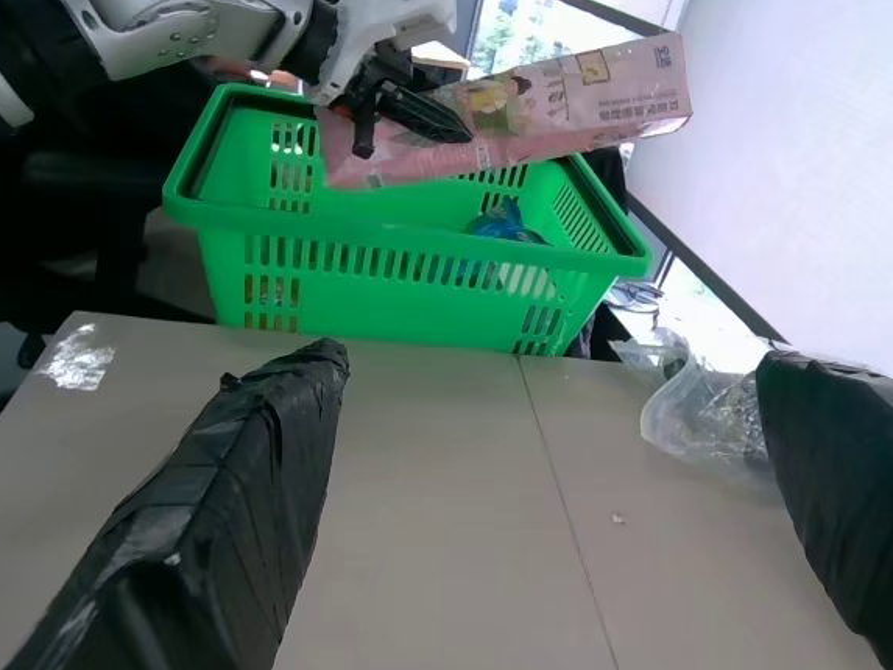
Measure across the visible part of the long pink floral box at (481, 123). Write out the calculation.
True size ≈ 25.3 cm
Edges: (324, 158), (688, 78)
Size in the image = sqrt((688 - 324)^2 + (158 - 78)^2) = 373 px
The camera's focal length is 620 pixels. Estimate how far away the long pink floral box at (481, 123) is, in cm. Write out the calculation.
Depth = focal length * true size / size in the image = 620 * 25.3 / 373 = 42.1 cm
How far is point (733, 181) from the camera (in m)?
1.023
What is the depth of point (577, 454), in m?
0.512
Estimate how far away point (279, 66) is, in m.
0.356
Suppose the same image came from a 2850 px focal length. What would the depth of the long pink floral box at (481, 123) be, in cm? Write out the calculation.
Depth = focal length * true size / size in the image = 2850 * 25.3 / 373 = 193.3 cm
